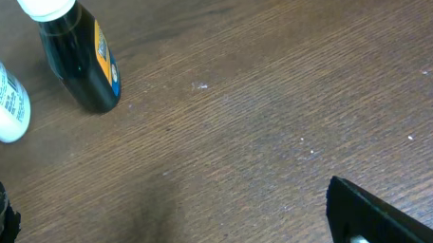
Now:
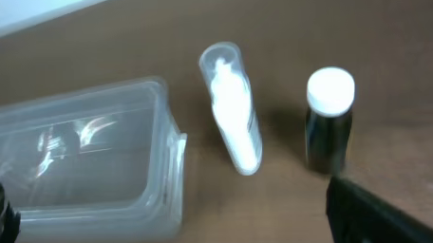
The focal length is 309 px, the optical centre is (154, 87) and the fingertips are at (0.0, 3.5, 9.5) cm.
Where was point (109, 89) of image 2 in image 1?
out of view
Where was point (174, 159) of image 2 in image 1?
out of view
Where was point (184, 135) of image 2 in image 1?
out of view
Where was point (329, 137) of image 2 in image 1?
[68, 48]
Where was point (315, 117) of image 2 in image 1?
[42, 28]
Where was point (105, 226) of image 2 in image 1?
out of view
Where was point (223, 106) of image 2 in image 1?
out of view
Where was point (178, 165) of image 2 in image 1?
out of view
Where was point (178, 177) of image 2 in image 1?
out of view
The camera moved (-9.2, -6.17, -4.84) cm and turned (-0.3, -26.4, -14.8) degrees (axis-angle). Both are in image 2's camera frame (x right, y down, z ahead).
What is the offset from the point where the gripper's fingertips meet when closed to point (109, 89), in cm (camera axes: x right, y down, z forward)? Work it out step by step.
Same point in image 1: out of view, so can't triangulate
Estimated depth ≈ 32.6 cm
Right of the camera = (x − centre x) × depth / focal length = (109 − 154) × 32.6 / 309 = -4.7 cm
Down from the camera = (y − centre y) × depth / focal length = (89 − 87) × 32.6 / 309 = 0.2 cm
Offset = (right, down, depth) − fingertips = (-4.7, 0.2, 32.6) − (0.0, 3.5, 9.5) = (-4.7, -3.3, 23.1) cm
Is that point where the fingertips would close? no
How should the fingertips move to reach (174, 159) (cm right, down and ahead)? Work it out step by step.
Same point in image 1: out of view, so can't triangulate
Estimated depth ≈ 30.9 cm
Right of the camera = (x − centre x) × depth / focal length = (174 − 154) × 30.9 / 309 = 2.0 cm
Down from the camera = (y − centre y) × depth / focal length = (159 − 87) × 30.9 / 309 = 7.2 cm
Offset = (right, down, depth) − fingertips = (2.0, 7.2, 30.9) − (0.0, 3.5, 9.5) = (2.0, 3.7, 21.4) cm
Is that point where the fingertips would close? no
